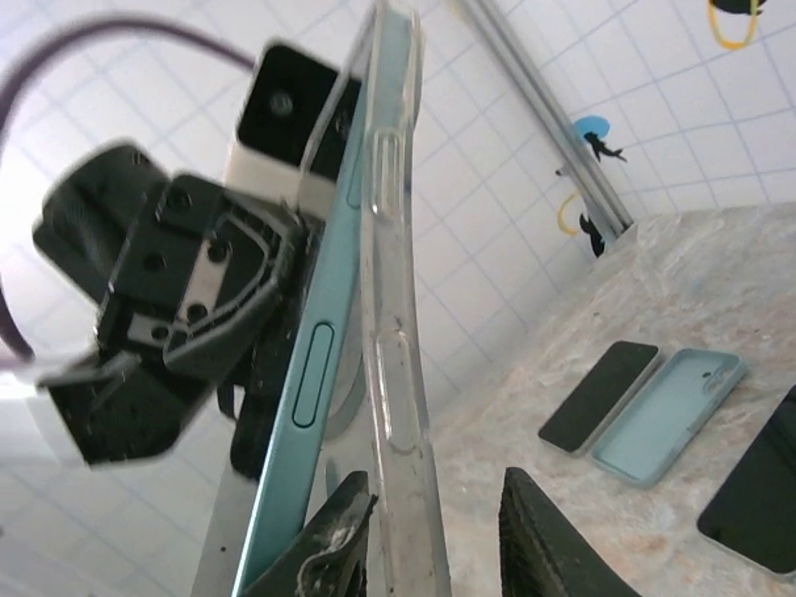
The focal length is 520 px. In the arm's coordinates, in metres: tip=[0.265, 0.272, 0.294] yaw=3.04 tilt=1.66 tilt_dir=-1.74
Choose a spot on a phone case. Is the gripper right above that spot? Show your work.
Phone case: at (637, 449)
Going straight down, the gripper lands at: (436, 496)
Offset right in the image ≈ 0.015 m
Offset up in the image ≈ 0.309 m
Image right, in the arm's axes = (cos(yaw), sin(yaw)) = (cos(3.04), sin(3.04)) = (-0.995, 0.101)
Image up, in the arm's axes = (-sin(yaw), cos(yaw)) = (-0.101, -0.995)
Move = offset right × image right + offset up × image up = 0.015 × (-0.995, 0.101) + 0.309 × (-0.101, -0.995) = (-0.046, -0.306) m
Goal = tip + move = (0.265, 0.272) + (-0.046, -0.306) = (0.219, -0.034) m
Length of the move = √((-0.046)² + (-0.306)²) = 0.309 m
Lined up (within 0.02 m)? 0.309 ≥ 0.02, so no
